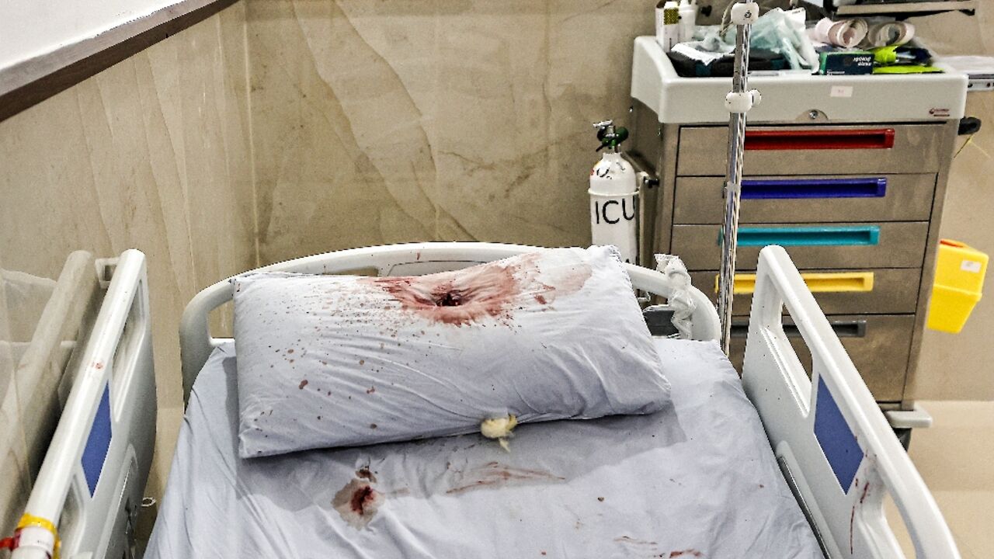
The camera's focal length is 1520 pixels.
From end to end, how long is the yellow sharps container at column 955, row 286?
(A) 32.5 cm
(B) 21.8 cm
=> B
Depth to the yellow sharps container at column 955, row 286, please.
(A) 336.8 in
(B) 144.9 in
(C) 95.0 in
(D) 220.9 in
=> B
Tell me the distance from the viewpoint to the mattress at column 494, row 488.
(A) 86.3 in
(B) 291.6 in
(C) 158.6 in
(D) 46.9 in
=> A
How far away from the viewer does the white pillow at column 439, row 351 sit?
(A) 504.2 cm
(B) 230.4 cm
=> B
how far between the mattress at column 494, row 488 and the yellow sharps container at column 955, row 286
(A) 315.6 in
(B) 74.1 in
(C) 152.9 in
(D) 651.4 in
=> B
